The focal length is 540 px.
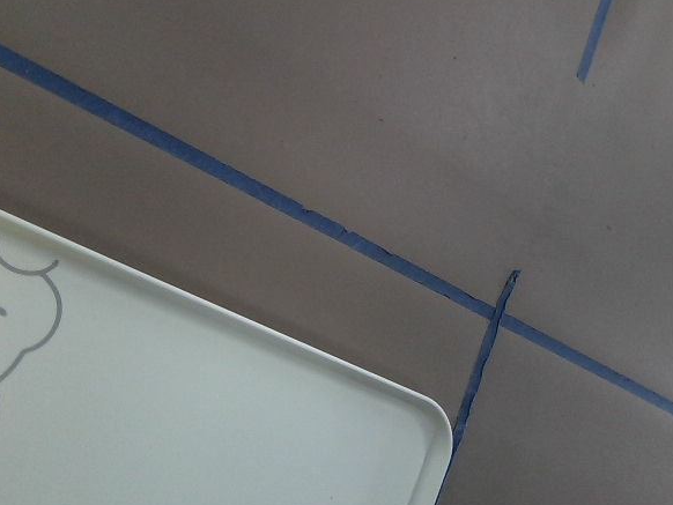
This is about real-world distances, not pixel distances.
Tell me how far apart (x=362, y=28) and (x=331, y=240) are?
14.1 cm

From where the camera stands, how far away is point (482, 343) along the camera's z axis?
38.5cm

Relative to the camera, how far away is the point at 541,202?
1.345 ft

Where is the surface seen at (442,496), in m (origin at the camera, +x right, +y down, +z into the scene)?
(0.072, 0.167, 0.368)

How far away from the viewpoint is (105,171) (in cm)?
28.7

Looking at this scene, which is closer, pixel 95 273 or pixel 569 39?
pixel 95 273

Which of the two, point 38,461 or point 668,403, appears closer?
point 38,461

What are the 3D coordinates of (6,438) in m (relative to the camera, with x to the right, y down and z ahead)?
(-0.161, 0.091, 0.265)

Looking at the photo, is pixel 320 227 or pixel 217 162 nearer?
pixel 217 162

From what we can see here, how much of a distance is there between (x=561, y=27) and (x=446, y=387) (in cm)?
29.6

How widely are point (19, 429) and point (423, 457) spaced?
239mm

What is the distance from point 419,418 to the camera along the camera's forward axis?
1.180 ft

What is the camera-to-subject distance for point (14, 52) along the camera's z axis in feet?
0.891

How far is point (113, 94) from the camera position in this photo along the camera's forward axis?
290 mm

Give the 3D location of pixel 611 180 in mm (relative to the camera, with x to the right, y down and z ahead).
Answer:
(228, -60, 441)

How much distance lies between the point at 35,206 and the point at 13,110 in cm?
4.9

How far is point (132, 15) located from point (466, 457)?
1.148 feet

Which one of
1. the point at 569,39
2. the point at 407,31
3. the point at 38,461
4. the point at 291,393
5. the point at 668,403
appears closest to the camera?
the point at 38,461

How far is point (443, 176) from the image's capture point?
0.374m

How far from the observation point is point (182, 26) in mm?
304

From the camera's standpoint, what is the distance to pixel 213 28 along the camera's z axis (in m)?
0.311

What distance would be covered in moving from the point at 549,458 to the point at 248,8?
38.2 cm

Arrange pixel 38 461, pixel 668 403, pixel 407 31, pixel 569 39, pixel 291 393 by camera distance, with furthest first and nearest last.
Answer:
pixel 668 403 → pixel 569 39 → pixel 407 31 → pixel 291 393 → pixel 38 461
